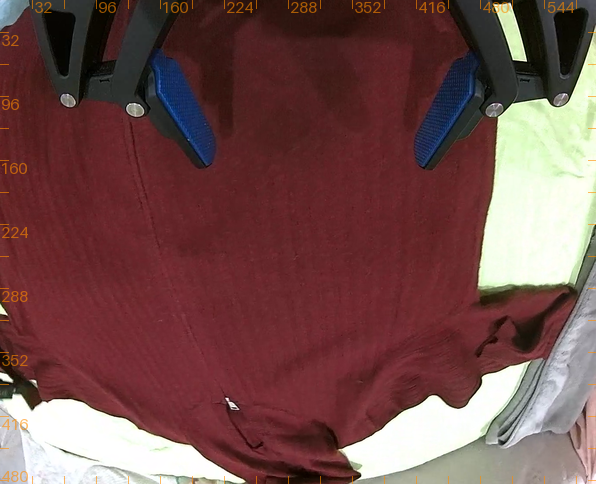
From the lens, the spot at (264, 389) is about 23.6 cm away.
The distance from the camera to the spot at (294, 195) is 15.0 cm.
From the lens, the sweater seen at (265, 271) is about 17.3 cm away.
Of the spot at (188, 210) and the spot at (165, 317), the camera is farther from the spot at (165, 317).
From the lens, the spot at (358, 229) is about 16.1 cm away.
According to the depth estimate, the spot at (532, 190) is 16.2 cm from the camera.
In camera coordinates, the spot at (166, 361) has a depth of 21.1 cm.
